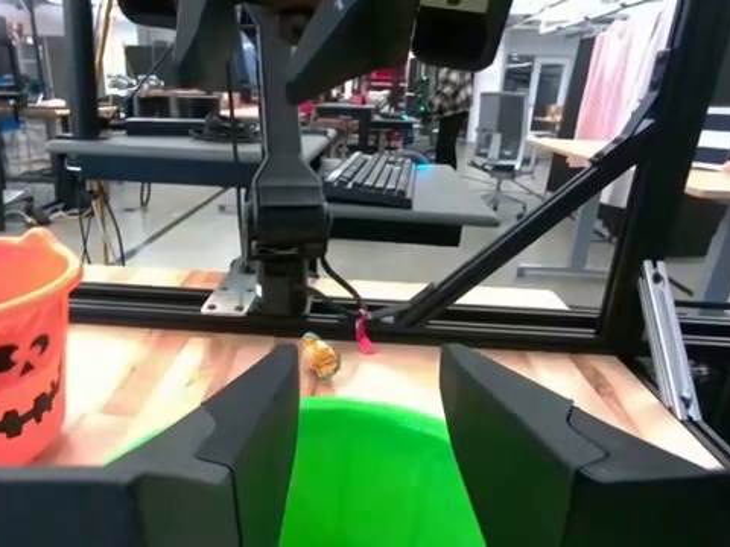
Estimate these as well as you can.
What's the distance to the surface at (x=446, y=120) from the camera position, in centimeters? That's 358.4 cm.
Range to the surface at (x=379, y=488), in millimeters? Close to 192 mm.
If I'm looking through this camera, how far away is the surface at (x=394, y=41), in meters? The camera is 0.213 m from the surface at (x=394, y=41).
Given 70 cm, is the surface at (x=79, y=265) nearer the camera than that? Yes.
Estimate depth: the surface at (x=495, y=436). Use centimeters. About 8.0 cm.
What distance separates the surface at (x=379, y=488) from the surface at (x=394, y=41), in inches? About 7.3 in apart.
